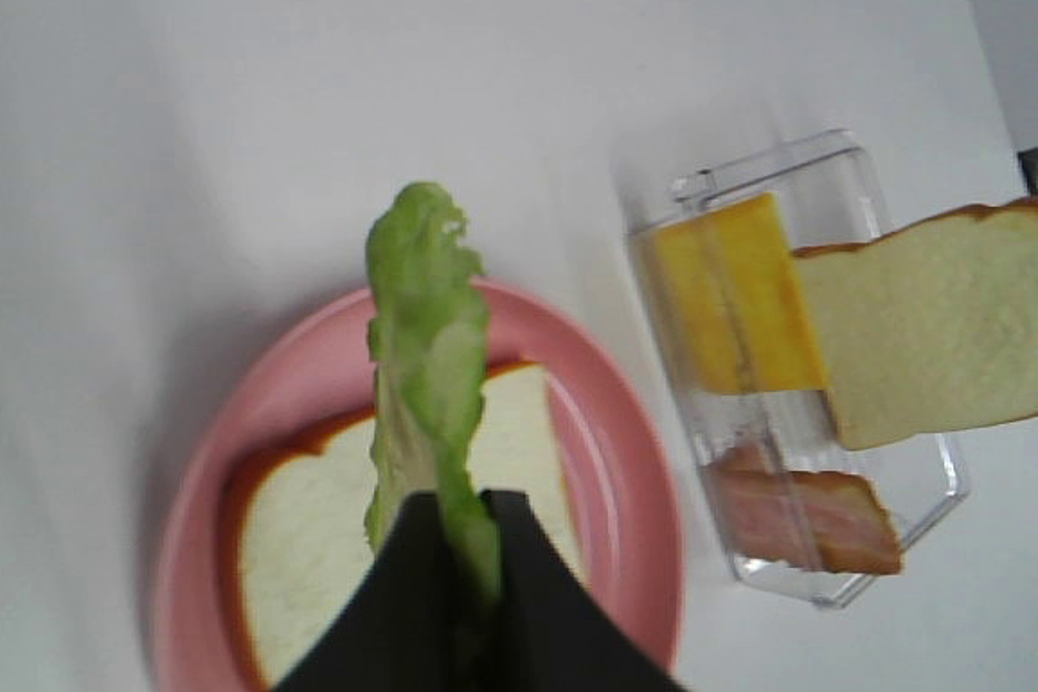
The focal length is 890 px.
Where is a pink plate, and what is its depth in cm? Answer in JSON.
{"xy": [312, 378], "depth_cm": 30.7}
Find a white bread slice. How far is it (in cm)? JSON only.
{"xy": [923, 311], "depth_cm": 42.5}
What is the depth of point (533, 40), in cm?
40.3
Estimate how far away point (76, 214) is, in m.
0.283
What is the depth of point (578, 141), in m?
0.410
